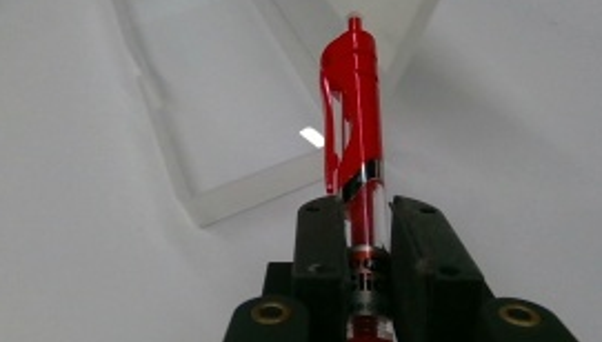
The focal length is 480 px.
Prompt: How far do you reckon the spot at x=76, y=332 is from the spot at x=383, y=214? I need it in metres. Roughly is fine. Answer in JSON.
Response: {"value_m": 0.13}

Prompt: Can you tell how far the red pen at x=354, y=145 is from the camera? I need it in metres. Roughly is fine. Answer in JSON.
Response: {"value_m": 0.10}

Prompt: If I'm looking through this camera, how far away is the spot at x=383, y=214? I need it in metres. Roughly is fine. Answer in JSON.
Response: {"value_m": 0.09}

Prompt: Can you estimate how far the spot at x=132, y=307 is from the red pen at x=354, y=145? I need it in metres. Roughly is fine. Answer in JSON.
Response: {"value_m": 0.11}

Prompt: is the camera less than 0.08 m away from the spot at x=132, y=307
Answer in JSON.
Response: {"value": false}

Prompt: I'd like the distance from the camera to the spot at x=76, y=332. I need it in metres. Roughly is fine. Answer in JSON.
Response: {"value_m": 0.17}

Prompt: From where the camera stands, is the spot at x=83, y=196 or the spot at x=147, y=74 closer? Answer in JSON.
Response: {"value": "spot at x=83, y=196"}

